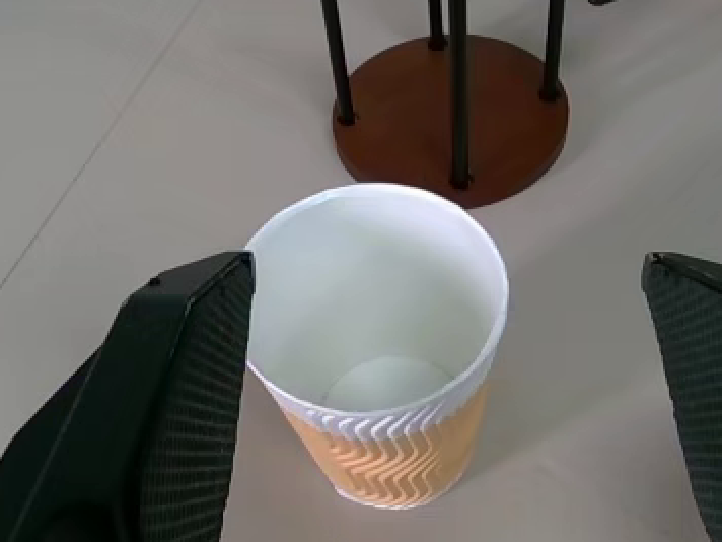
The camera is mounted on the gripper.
pixel (x=69, y=388) distance to camera:
7.1 cm.
pixel (x=388, y=374) depth:
27.9 cm.
pixel (x=461, y=461) range from camera:
24.5 cm.
nearer item, pixel (x=327, y=266) vs pixel (x=197, y=224):
Pixel (x=327, y=266).
pixel (x=562, y=238) depth:
31.0 cm.
pixel (x=31, y=425) distance from lens:
6.8 cm.
